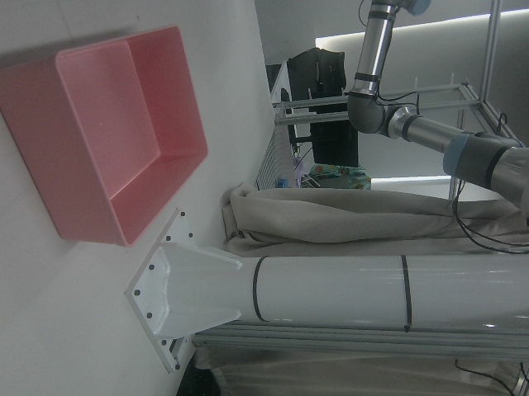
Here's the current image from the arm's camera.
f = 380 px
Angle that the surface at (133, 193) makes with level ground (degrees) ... 88 degrees
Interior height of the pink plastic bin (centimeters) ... 9.7 centimeters
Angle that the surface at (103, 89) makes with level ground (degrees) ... 1 degree
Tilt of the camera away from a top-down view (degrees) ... 76 degrees
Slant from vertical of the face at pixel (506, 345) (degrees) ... 1 degree
